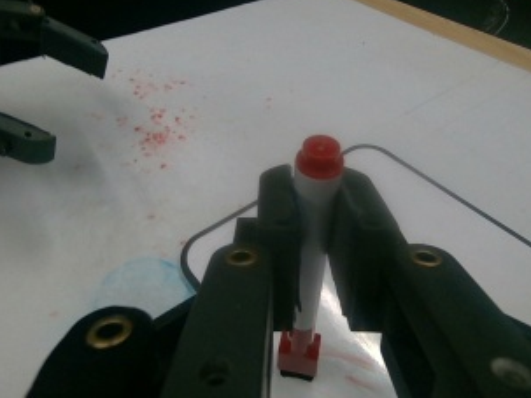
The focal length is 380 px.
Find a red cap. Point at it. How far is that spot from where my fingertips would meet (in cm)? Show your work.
Where the fingertips would meet: at (309, 216), depth ≈ 11.2 cm
Red cap: at (319, 162), depth ≈ 8.8 cm
Ahead = object depth - fingertip depth = 8.8 - 11.2 = -2.4 cm
Right of the fingertips ≈ 0.0 cm
Down from the fingertips ≈ -1.4 cm
Distance = √(ahead² + right² + down²) = √((-2.4)² + 0.0² + (-1.4)²) = 2.8 cm
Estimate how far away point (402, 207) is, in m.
0.23
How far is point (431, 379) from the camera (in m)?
0.06
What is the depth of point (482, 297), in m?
0.06
